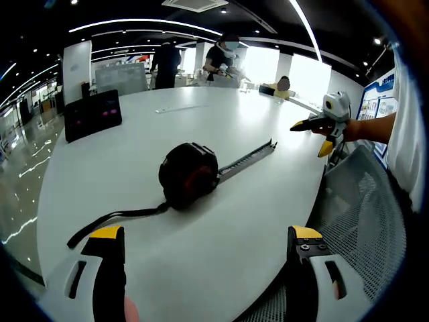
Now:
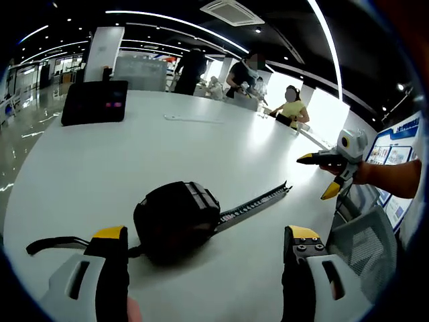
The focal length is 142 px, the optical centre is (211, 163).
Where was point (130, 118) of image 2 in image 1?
[126, 120]
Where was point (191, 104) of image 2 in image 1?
[177, 95]
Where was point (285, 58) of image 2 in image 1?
[257, 31]
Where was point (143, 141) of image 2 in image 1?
[145, 135]
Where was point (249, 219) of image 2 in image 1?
[244, 171]
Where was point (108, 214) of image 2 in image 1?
[134, 191]
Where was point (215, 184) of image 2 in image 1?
hidden
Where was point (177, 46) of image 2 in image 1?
[147, 44]
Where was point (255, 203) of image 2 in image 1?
[247, 158]
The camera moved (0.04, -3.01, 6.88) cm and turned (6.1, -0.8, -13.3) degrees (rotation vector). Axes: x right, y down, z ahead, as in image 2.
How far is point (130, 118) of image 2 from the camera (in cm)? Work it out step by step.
Same point in image 1: (126, 120)
Lens distortion: too large to triangulate
Estimated depth ≈ 41.5 cm
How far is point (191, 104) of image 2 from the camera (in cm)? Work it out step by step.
Same point in image 1: (177, 95)
Lens distortion: too large to triangulate
Estimated depth ≈ 82.5 cm
